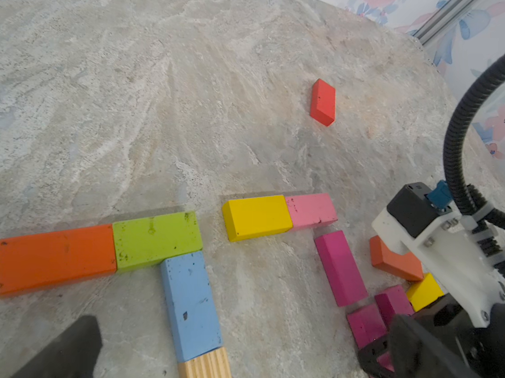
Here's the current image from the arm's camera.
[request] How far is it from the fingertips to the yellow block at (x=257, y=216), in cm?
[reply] 16.0 cm
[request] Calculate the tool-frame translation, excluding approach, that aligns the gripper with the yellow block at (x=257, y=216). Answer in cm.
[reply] 0.9 cm to the right / 7.1 cm down
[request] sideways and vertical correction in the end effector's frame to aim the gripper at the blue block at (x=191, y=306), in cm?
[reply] 3.6 cm to the left / 8.5 cm down
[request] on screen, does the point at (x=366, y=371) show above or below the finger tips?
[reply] below
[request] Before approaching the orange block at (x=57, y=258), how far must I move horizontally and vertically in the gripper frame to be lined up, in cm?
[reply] 11.0 cm to the left / 4.3 cm down
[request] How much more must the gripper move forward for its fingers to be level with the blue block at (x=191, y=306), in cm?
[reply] 7.3 cm
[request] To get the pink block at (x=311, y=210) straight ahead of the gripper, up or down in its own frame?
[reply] down
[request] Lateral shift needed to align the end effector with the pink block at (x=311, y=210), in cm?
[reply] 6.2 cm to the right
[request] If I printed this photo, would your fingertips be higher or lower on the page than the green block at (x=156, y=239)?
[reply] lower
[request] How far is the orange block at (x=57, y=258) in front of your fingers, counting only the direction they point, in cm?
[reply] 7.0 cm
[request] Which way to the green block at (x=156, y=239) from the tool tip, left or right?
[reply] left
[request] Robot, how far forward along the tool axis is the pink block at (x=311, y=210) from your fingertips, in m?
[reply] 0.173 m
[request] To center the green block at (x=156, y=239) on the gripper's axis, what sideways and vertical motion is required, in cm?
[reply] 6.1 cm to the left / 5.5 cm down
